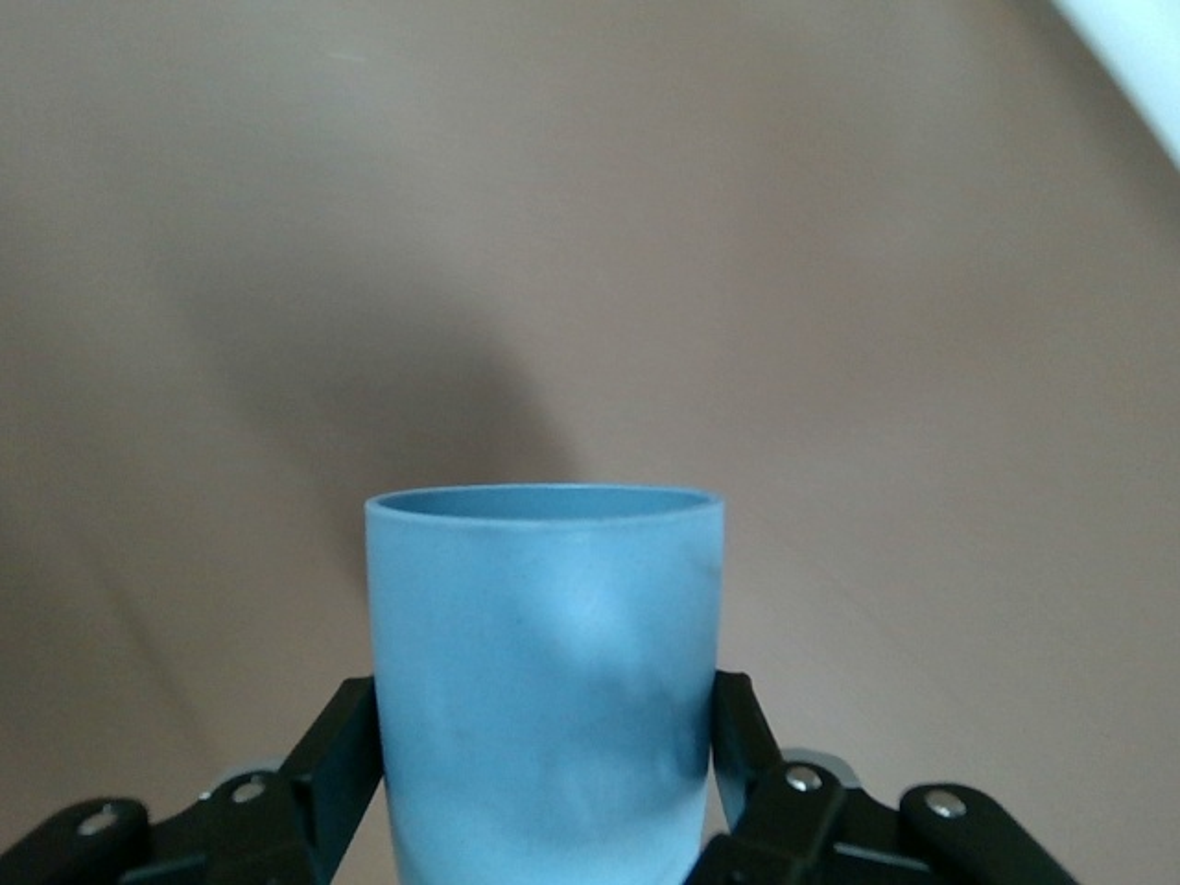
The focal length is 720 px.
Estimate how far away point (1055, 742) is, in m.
0.304
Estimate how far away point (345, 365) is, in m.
0.303
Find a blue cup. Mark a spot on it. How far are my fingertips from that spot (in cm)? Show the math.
Where the fingertips would meet: pixel (547, 705), depth: about 16.4 cm
Blue cup: pixel (546, 616), depth: about 12.2 cm
Ahead = object depth - fingertip depth = 12.2 - 16.4 = -4.2 cm
Right of the fingertips: about 0.3 cm
Down from the fingertips: about -3.0 cm
Distance = sqrt(ahead^2 + right^2 + down^2) = sqrt((-4.2)^2 + 0.3^2 + (-3.0)^2) = 5.2 cm
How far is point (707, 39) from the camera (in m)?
0.319
